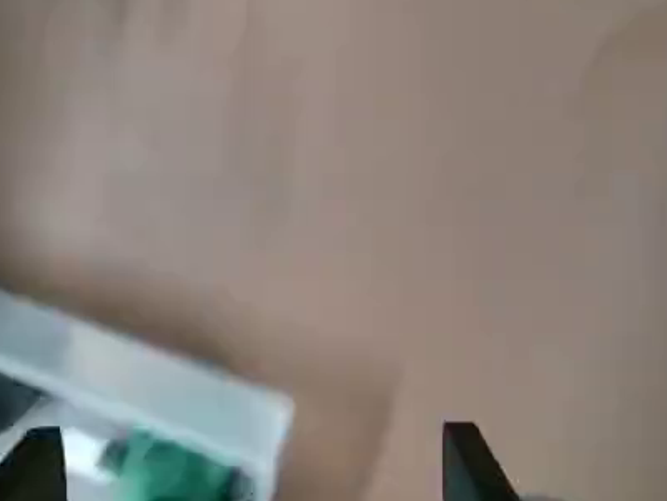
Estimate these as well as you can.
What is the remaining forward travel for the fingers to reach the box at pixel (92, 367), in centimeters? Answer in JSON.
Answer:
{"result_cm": 28.4}
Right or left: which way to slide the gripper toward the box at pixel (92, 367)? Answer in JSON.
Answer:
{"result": "left"}
